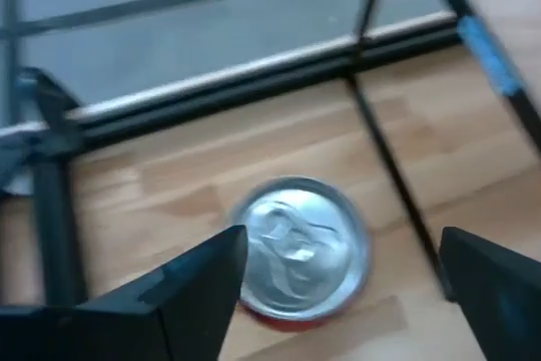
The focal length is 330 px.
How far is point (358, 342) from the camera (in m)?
0.225
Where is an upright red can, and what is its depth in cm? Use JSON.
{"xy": [298, 250], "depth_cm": 12.0}
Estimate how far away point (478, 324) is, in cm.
8.6
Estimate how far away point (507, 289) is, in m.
0.075
